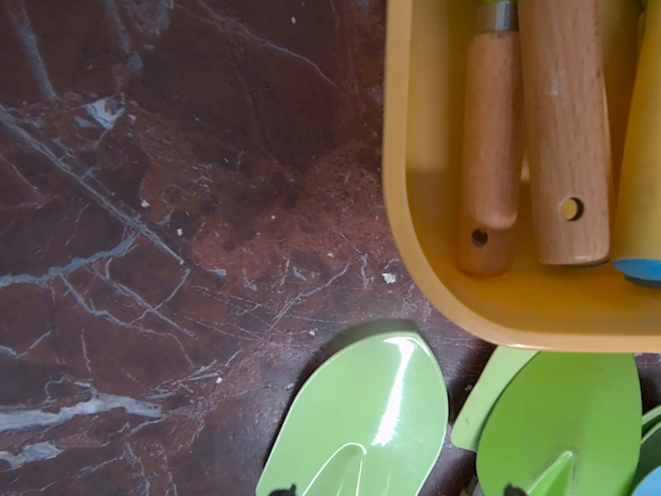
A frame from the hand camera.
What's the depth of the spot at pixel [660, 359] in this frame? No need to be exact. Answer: 179 mm
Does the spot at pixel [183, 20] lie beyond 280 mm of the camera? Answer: no
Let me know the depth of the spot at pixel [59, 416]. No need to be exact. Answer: 188 mm
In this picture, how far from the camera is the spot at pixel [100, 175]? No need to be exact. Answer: 174 mm
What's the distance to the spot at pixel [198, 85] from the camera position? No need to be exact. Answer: 168 mm
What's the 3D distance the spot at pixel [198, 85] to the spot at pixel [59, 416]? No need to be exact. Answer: 143 mm
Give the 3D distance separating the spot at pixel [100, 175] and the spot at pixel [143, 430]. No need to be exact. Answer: 103 mm
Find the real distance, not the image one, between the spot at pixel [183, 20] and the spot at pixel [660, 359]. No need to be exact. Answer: 260 mm
